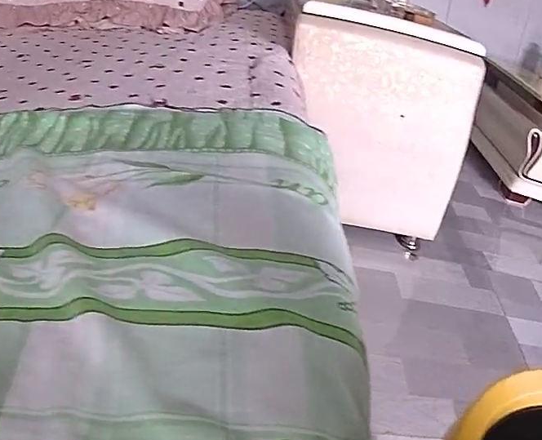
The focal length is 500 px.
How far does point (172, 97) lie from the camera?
0.789 meters

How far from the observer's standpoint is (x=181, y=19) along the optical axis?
4.459 feet

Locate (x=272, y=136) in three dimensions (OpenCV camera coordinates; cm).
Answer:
(0.3, -11.0, 65.1)

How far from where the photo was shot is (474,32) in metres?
2.135

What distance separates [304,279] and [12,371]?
9.13 inches

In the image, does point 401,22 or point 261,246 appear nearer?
point 261,246

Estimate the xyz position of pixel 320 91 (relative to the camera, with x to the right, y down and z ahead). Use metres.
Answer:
(0.117, -0.304, 1.149)

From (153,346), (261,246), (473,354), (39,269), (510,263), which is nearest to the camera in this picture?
(153,346)

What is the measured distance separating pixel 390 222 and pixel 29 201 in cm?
103.0

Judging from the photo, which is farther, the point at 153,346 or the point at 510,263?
the point at 510,263

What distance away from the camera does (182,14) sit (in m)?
1.357

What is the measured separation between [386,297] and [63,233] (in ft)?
2.974

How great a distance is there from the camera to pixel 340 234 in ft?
1.707

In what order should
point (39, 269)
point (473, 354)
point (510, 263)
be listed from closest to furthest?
point (39, 269) < point (473, 354) < point (510, 263)

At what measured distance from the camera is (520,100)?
183.8 centimetres

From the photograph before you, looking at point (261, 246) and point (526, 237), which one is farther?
point (526, 237)

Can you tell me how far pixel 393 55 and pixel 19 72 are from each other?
0.835 metres

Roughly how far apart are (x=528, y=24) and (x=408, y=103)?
4.871 feet

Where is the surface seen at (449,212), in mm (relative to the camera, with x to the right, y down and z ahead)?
(604, -49, 1645)

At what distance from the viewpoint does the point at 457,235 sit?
4.998 feet

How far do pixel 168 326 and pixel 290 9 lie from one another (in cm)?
130.1

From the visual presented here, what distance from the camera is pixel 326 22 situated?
1.085 m

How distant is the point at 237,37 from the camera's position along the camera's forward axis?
1230mm
